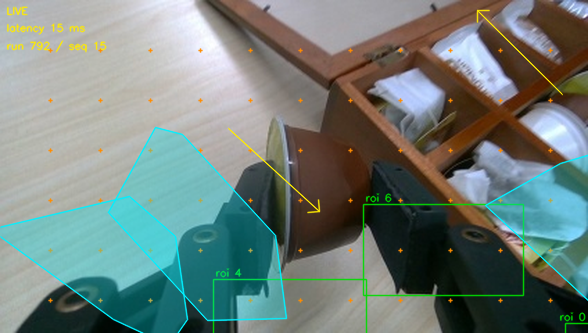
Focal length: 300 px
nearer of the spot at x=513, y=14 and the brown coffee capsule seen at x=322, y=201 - The brown coffee capsule seen at x=322, y=201
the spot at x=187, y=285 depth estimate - 5.6 cm
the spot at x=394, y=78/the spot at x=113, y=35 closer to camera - The spot at x=394, y=78
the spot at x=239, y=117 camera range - 20.8 cm
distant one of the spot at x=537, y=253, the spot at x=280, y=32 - The spot at x=280, y=32
